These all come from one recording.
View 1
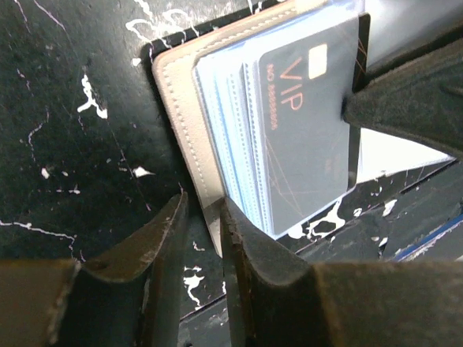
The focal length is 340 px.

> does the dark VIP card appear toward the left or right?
Right.
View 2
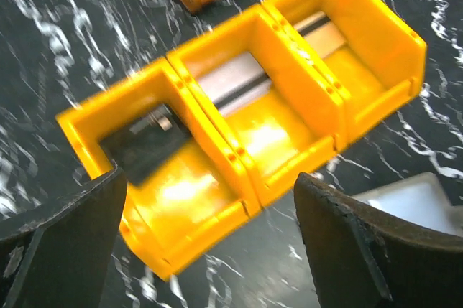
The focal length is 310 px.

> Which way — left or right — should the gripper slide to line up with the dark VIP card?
Left.
